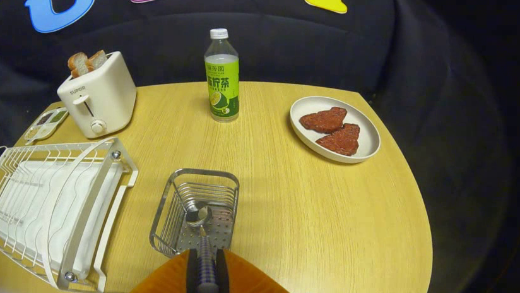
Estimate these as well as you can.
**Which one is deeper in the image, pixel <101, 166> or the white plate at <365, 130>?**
The white plate at <365, 130> is deeper.

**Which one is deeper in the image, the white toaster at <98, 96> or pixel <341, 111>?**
Pixel <341, 111> is deeper.

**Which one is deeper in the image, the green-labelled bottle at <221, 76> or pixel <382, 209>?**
The green-labelled bottle at <221, 76> is deeper.

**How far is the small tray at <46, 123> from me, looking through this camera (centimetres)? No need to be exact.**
Estimated at 38 cm.

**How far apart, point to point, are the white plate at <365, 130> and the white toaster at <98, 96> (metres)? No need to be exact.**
Just about 0.56 m.

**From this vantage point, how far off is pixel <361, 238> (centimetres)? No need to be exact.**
Close to 25 cm.

